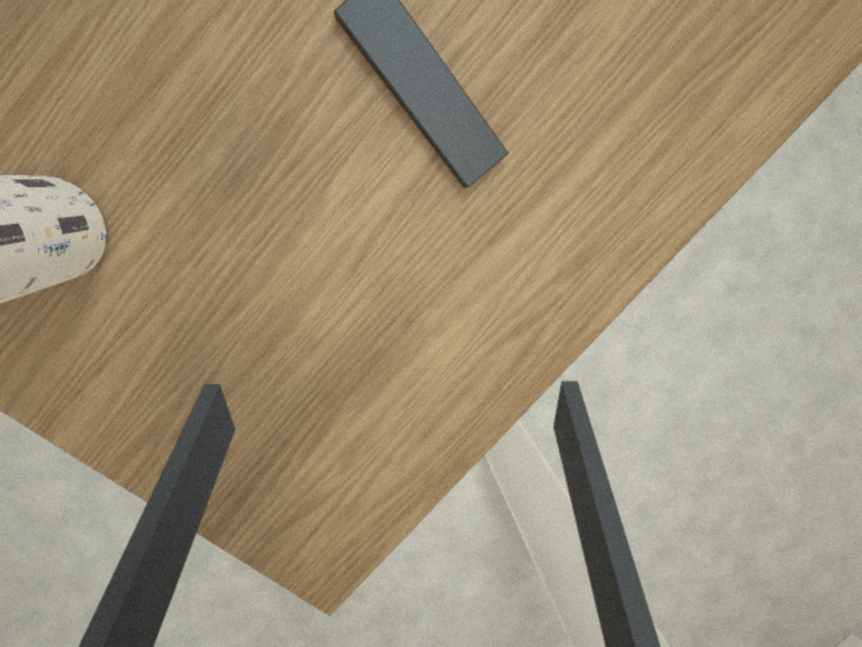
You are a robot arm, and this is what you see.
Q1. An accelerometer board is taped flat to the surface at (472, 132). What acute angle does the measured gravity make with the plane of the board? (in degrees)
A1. 90°

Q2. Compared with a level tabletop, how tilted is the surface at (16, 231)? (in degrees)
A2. 90°

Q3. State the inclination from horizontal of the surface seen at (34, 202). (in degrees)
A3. 90°

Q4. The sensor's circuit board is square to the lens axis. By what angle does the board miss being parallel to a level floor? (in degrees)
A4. 16°

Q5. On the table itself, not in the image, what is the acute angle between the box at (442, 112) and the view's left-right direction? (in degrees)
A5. 51°

